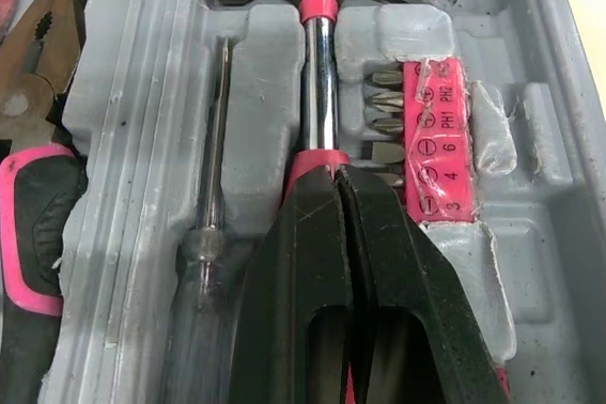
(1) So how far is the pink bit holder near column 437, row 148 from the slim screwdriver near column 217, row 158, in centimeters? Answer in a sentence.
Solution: The distance from the pink bit holder near column 437, row 148 to the slim screwdriver near column 217, row 158 is 5.6 centimeters.
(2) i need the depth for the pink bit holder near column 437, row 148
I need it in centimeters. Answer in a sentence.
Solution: Along the camera's viewing axis, the pink bit holder near column 437, row 148 is 10.5 centimeters out.
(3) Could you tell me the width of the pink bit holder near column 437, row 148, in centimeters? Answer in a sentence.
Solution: For the pink bit holder near column 437, row 148, the width is 1.6 centimeters.
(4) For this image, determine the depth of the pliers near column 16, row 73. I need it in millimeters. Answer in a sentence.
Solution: The estimated depth of the pliers near column 16, row 73 from the camera is 119 millimeters.
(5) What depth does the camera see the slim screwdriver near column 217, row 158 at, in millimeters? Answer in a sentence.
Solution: The slim screwdriver near column 217, row 158 lies at roughly 110 millimeters from the camera.
